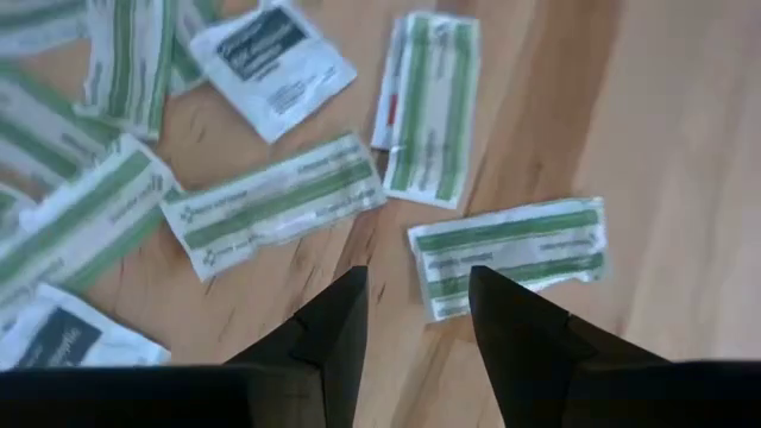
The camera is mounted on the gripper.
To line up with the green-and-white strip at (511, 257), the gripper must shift right.
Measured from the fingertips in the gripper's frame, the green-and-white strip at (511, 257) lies 4.5 cm to the right, 2.3 cm down and 5.9 cm forward.
